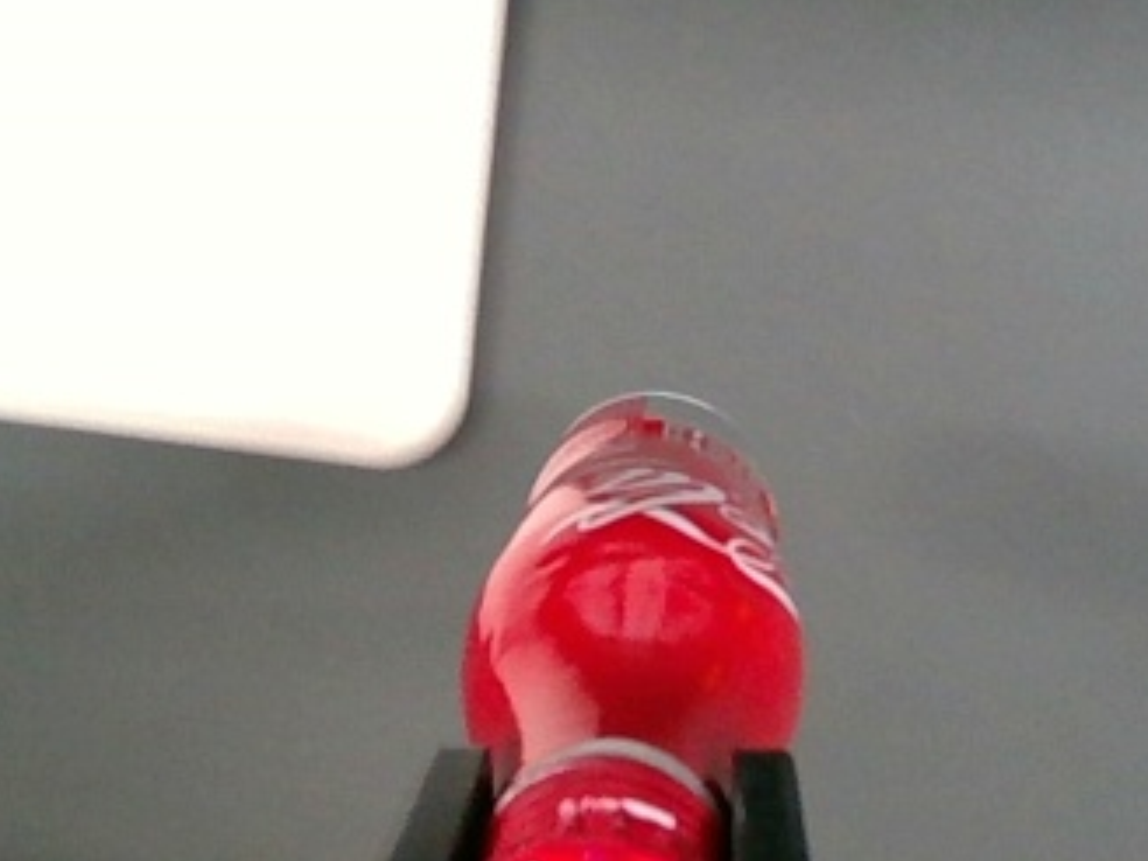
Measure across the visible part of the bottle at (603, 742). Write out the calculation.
Real size ≈ 4.3 cm
Opposite edges: (474, 742), (789, 742)
Size in the image = 789 − 474 = 315 px
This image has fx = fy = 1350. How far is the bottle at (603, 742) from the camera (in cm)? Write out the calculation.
Depth = focal length × real size / size in the image = 1350 × 4.3 / 315 = 18.4 cm
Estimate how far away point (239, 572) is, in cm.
52.8
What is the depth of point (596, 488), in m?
0.217
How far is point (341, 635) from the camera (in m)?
0.533
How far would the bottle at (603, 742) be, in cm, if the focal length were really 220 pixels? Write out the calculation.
Depth = focal length × real size / size in the image = 220 × 4.3 / 315 = 3.0 cm
